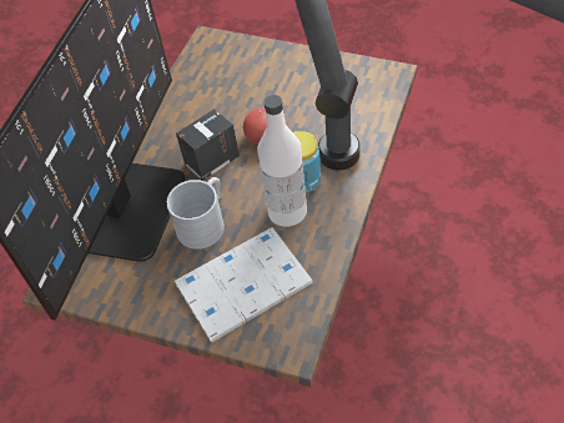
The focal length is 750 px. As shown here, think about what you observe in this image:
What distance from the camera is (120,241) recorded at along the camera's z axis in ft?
4.726

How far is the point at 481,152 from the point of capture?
2354 millimetres

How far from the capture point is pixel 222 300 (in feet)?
4.411

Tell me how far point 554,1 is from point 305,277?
631mm

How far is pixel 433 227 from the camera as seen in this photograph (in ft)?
7.219

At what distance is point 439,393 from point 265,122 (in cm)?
86.6

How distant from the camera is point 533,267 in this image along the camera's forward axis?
2.090m

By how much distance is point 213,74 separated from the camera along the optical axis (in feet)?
5.606

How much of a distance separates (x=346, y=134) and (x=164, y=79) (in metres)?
0.397

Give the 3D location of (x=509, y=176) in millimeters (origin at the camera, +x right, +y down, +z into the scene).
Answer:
(709, -108, 2288)

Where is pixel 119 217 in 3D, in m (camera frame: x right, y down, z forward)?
(-0.312, 0.011, 1.473)

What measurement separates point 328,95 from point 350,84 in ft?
0.172

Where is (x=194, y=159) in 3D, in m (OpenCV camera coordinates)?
(-0.172, -0.104, 1.483)

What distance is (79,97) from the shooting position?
1.220 meters

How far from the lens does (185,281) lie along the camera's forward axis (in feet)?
4.509

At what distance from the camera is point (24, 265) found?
3.767 ft
